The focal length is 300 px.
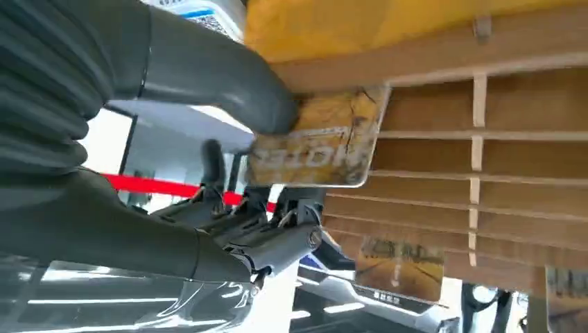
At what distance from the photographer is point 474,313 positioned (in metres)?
1.623
